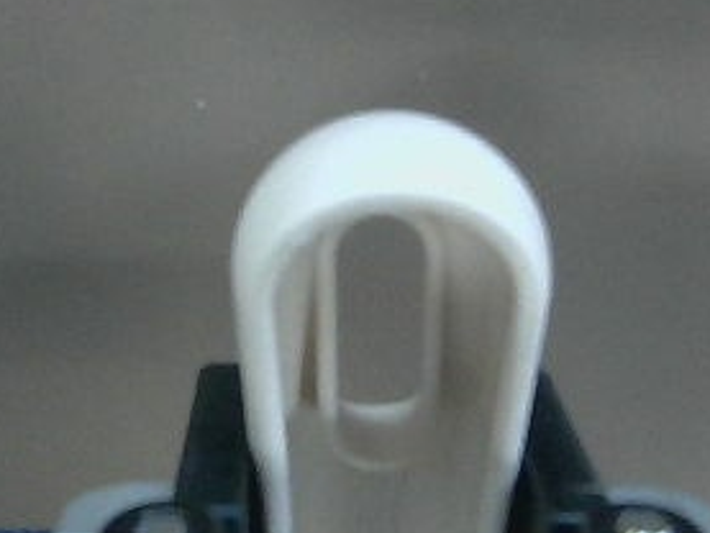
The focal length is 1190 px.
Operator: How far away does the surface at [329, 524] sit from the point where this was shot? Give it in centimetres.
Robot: 16.0 centimetres
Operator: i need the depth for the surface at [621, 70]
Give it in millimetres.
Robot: 217 millimetres
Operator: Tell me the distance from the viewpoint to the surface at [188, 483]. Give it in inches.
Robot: 4.9 inches
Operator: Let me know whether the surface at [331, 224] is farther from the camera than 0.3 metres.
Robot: no
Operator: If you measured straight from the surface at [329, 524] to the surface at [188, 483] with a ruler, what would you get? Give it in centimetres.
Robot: 4.0 centimetres
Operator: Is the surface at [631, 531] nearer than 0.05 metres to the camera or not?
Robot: no
